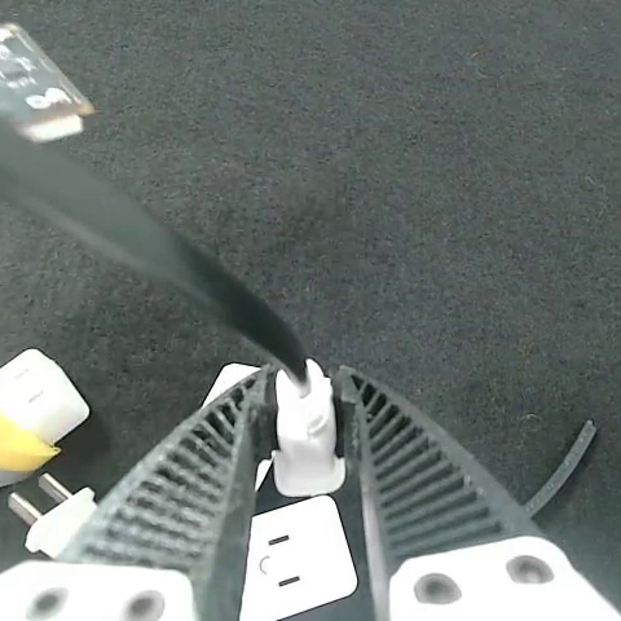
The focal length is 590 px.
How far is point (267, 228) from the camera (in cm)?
25.3
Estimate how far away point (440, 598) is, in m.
0.075
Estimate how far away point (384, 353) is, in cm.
22.3
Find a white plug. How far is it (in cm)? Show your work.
Location: (307, 466)
Edge pixels: (277, 428), (335, 428)
Size in pixels = 335 - 277 = 58 px
Real size: about 1.2 cm
Distance from the camera = focal length * real size / size in pixels = 590 * 1.2 / 58 = 12.2 cm
